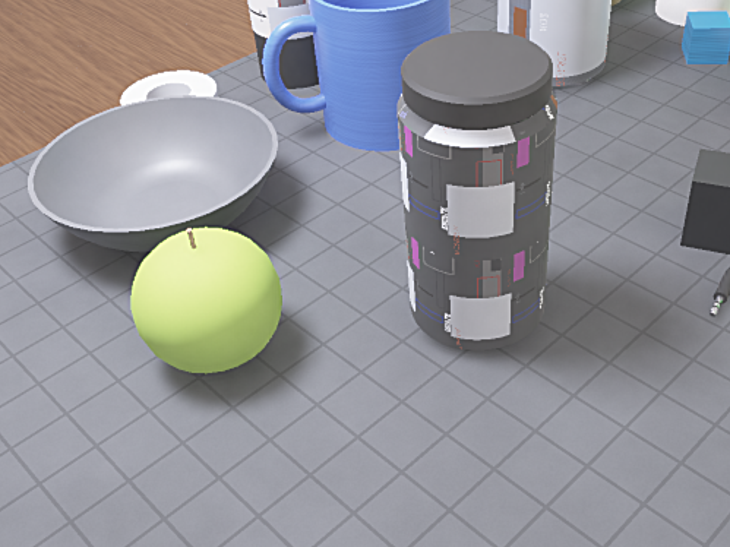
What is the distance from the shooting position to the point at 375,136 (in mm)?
576

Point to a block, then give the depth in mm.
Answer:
(717, 201), 457 mm

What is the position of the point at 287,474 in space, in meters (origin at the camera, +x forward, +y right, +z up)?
(0.389, -0.034, -0.089)

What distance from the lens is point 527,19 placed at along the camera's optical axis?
0.594 meters

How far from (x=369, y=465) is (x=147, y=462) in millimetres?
101

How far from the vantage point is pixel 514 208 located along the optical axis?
0.375 meters

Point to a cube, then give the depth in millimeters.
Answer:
[707, 37], 624 millimeters

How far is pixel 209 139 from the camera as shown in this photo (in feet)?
1.879

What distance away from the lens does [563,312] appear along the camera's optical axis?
1.482ft

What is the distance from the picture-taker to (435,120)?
1.165 feet

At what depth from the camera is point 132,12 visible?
2.754m

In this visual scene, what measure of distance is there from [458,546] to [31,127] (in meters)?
2.140

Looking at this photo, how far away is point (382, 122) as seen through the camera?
1.863 feet

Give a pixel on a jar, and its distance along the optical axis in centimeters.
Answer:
[477, 185], 36.4 centimeters

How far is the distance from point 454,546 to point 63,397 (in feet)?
0.680

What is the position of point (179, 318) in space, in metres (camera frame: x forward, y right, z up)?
(0.398, -0.083, -0.020)

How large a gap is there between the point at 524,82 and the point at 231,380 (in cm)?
20.2
